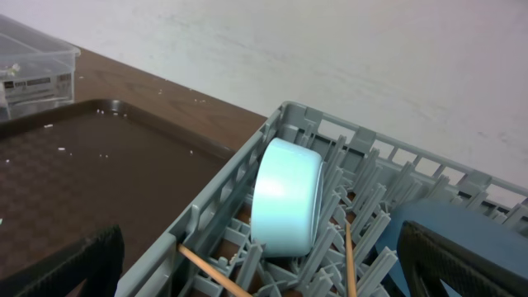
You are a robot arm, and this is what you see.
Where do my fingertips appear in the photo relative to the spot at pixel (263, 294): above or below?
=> above
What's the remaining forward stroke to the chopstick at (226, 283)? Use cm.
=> 5.6
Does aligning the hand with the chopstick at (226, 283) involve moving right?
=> no
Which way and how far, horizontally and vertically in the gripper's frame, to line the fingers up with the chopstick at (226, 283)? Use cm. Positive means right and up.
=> [-2.4, -9.0]
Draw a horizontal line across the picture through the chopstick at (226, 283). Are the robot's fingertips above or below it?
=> above
